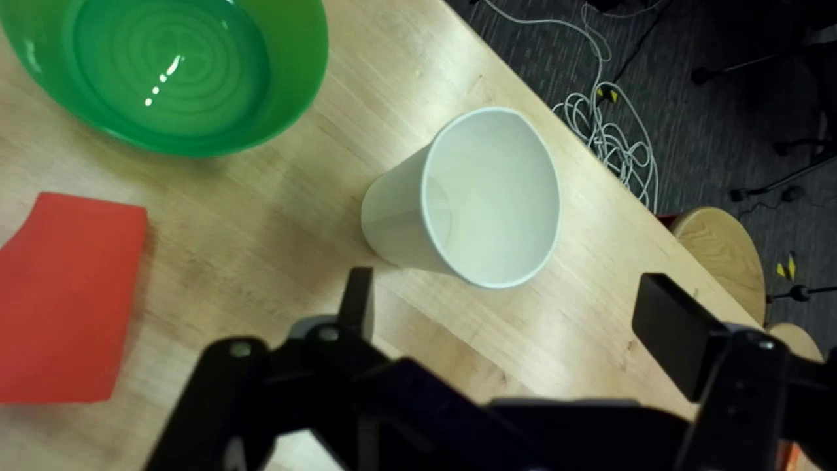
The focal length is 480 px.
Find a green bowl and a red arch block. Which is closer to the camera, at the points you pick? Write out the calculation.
Green bowl: at (297, 78), depth ≈ 23.8 cm
Red arch block: at (68, 300), depth ≈ 18.0 cm
Comparison: 18.0 < 23.8
Answer: red arch block
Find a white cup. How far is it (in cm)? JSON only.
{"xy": [402, 219], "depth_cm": 20.9}
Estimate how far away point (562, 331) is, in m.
0.35
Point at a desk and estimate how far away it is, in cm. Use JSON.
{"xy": [385, 99], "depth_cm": 29.1}
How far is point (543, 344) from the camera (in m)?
0.34
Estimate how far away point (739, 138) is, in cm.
240.5
